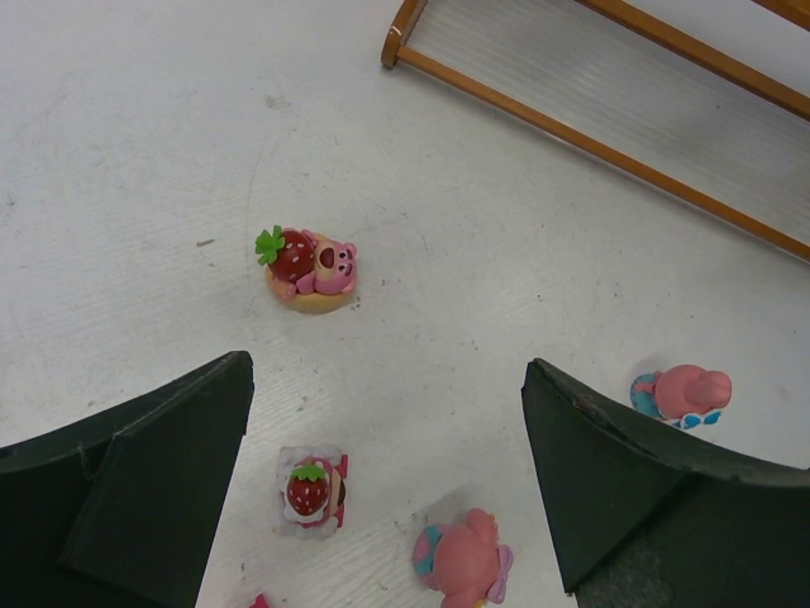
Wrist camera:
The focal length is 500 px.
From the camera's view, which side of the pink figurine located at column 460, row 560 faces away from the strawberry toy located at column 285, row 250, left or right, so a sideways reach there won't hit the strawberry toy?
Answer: Right
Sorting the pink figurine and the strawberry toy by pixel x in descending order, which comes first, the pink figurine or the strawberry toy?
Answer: The pink figurine
